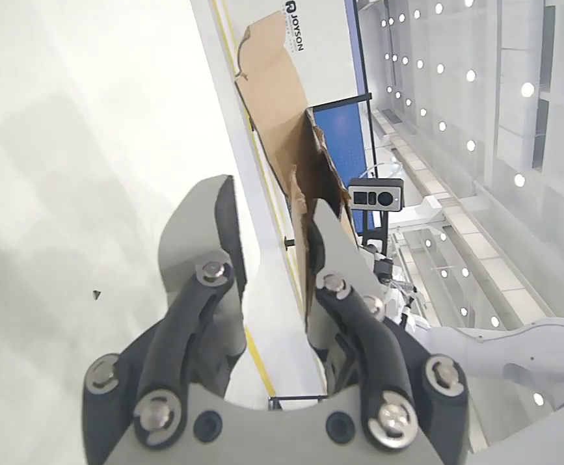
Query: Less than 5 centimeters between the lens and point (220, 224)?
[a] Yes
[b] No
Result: b
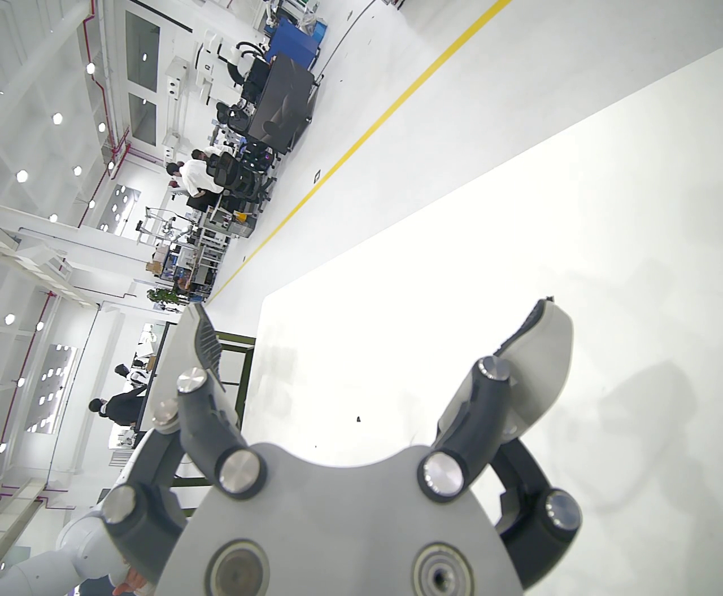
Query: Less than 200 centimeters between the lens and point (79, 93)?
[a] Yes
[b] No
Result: b
